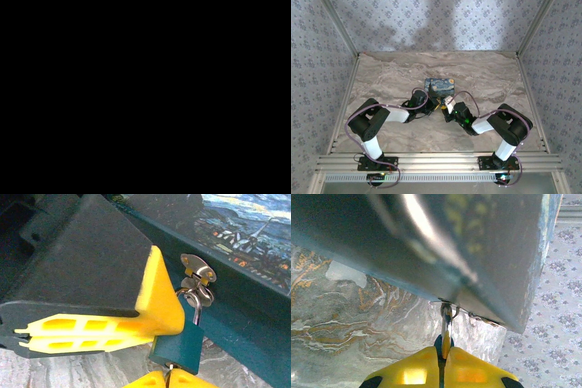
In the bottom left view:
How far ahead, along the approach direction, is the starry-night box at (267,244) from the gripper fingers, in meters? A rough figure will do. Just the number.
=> 0.03
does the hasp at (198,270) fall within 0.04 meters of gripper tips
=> no
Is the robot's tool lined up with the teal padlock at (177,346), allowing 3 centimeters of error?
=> yes
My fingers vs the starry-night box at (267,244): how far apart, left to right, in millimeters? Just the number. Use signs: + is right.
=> +47
